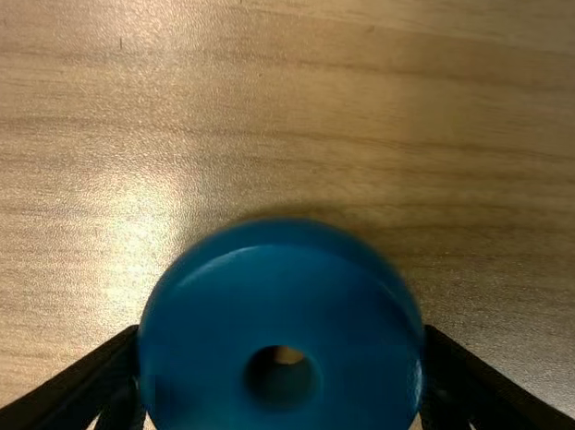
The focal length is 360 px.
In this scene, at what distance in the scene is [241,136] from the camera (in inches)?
3.36

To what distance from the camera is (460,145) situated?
0.280ft

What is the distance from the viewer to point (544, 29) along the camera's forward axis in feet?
0.263

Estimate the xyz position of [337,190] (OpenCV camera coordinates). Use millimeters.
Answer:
(12, -6, 88)

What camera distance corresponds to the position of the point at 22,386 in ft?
0.325

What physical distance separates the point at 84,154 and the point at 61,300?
0.040 m

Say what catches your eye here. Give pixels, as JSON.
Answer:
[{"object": "blue ring", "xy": [278, 315]}]

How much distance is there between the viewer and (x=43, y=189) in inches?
3.47

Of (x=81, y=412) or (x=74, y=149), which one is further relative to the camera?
(x=74, y=149)

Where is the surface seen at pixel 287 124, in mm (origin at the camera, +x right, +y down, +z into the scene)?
(0, -21, 85)

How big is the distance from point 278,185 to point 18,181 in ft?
0.213

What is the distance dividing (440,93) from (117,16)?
0.076m

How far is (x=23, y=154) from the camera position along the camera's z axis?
86 mm

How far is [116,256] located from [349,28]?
7.9 cm

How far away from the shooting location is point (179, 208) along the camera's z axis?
8.9cm

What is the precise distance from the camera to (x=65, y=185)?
0.088 metres

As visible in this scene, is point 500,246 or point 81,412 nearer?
point 81,412
